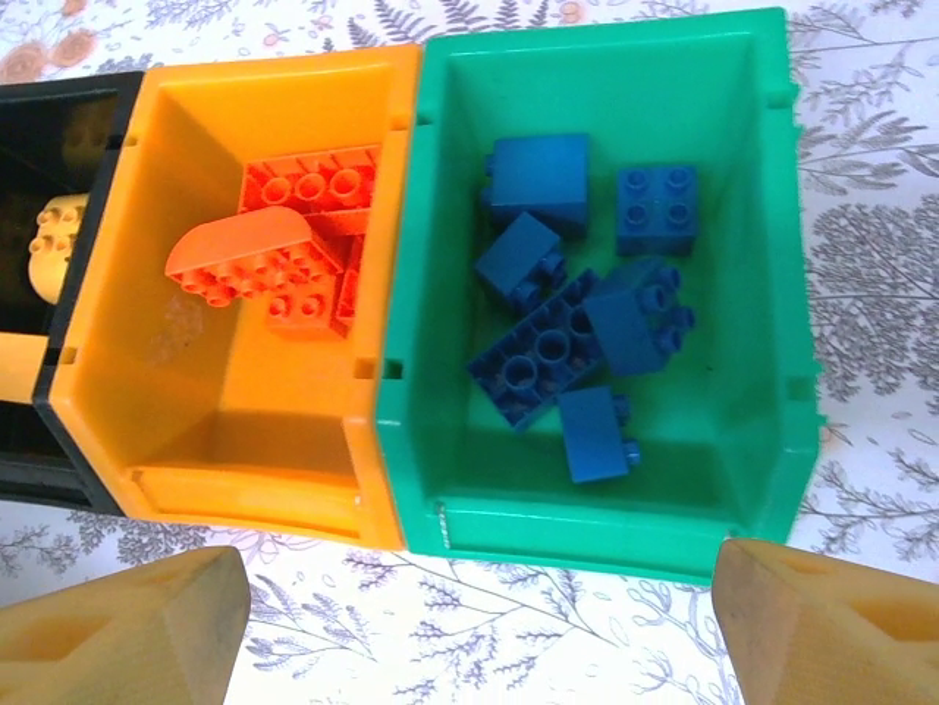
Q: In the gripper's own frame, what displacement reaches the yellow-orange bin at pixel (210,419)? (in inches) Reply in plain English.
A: Move the gripper 4.8 inches left, 2.7 inches down and 6.2 inches forward.
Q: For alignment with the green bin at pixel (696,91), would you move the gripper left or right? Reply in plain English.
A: That's right.
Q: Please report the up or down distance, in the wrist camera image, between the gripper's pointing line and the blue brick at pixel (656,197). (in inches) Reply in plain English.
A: 1.2 inches up in the tool frame.
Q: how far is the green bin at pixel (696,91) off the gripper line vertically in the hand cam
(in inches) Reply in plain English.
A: Just 2.8 inches up.
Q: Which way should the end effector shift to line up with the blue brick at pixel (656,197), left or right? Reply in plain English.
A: right
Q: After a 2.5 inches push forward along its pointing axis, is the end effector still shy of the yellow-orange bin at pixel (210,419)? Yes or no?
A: Yes
